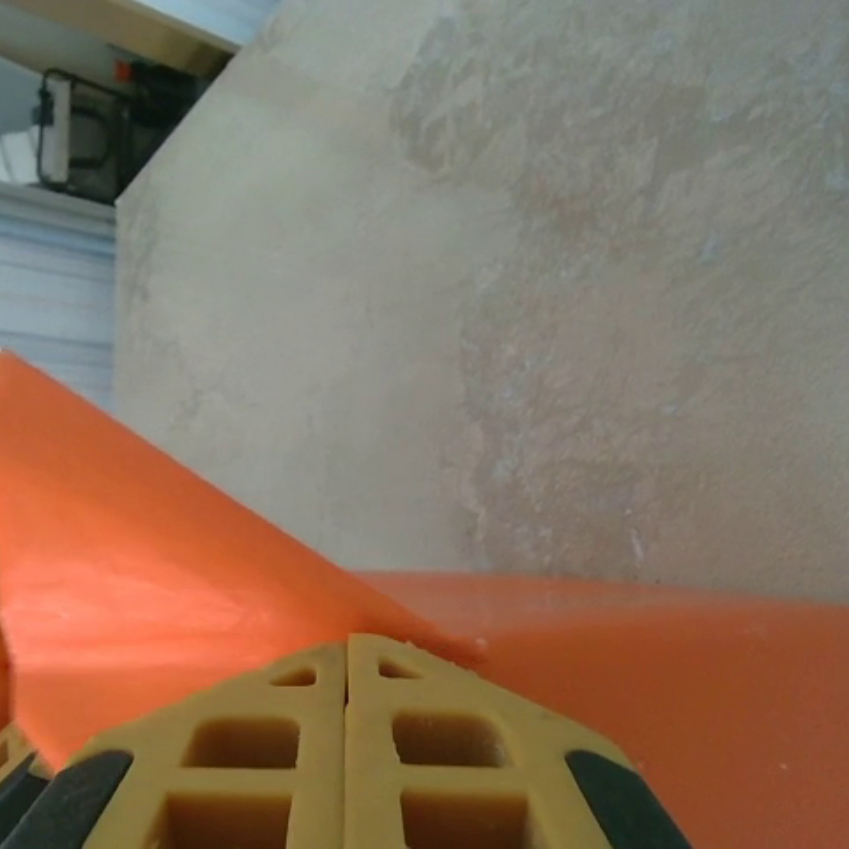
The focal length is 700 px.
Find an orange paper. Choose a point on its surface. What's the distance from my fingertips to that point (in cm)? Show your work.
Where the fingertips would meet: pixel (352, 671), depth: about 9.4 cm
Orange paper: pixel (71, 584), depth: about 10.0 cm
Ahead = object depth - fingertip depth = 10.0 - 9.4 = 0.6 cm
Right of the fingertips: about -4.1 cm
Down from the fingertips: about -1.0 cm
Distance = sqrt(ahead^2 + right^2 + down^2) = sqrt(0.6^2 + (-4.1)^2 + (-1.0)^2) = 4.3 cm
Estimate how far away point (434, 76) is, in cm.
33.4
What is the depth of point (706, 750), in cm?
12.6
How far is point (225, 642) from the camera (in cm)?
9.8
